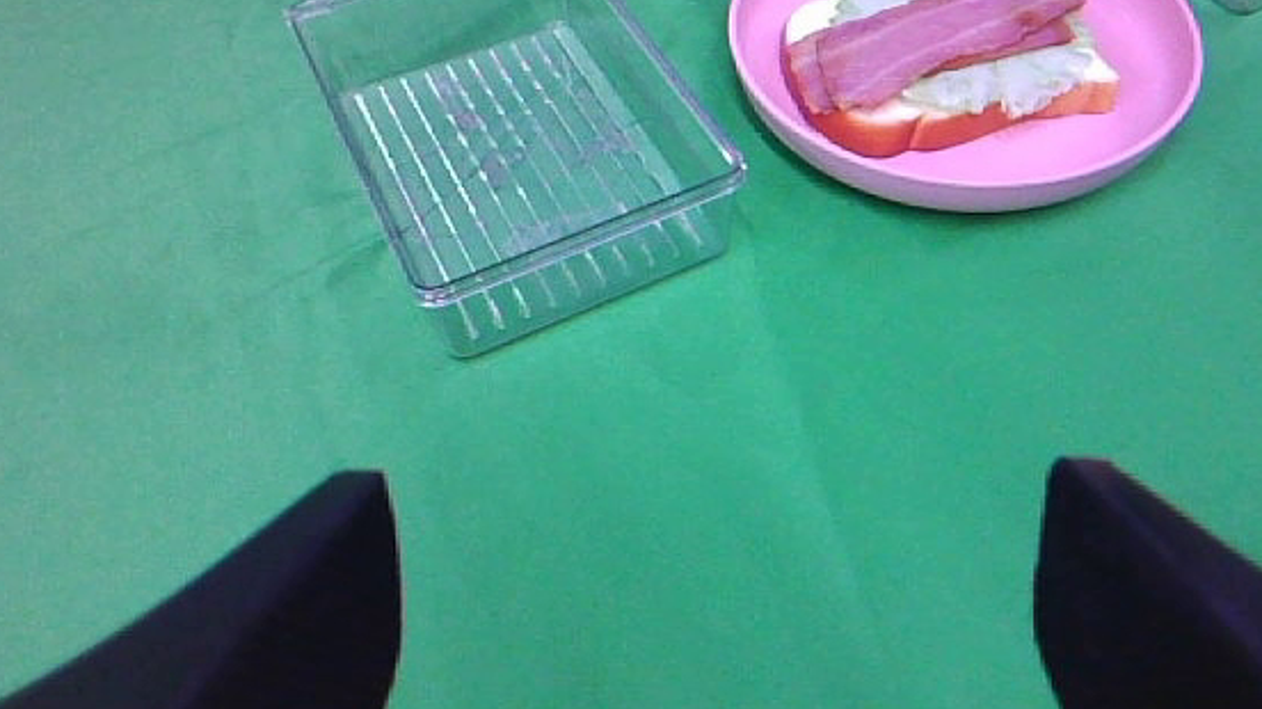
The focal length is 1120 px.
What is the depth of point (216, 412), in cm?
42.1
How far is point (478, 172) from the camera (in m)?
0.498
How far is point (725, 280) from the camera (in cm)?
45.8
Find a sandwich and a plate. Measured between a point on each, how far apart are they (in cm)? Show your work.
Sandwich: at (943, 46), depth ≈ 50.1 cm
Plate: at (1041, 161), depth ≈ 49.4 cm
Difference across the image ≈ 6.6 cm
Depth difference = 50.1 - 49.4 = 0.7 cm
Distance = sqrt(difference across the image^2 + depth difference^2) = sqrt(6.6^2 + 0.7^2) = 6.6 cm
